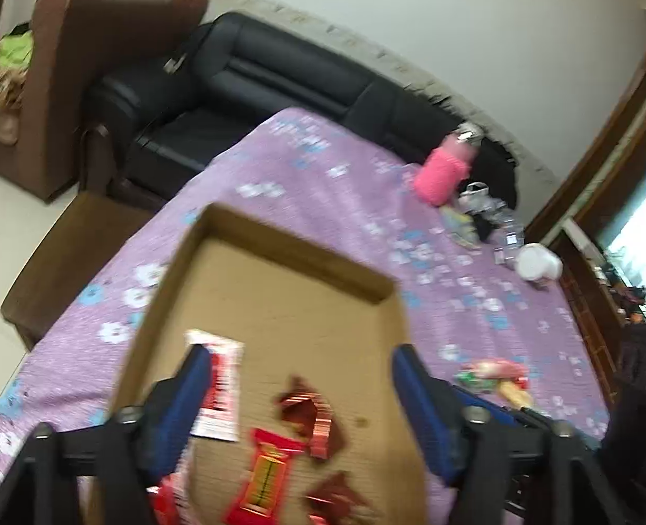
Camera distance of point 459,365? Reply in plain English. 35 cm or so.
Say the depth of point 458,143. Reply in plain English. 58 cm or so.
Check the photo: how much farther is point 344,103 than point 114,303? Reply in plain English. Roughly 118 cm farther from the camera.
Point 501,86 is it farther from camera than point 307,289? yes
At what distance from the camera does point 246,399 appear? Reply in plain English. The depth is 20 cm.
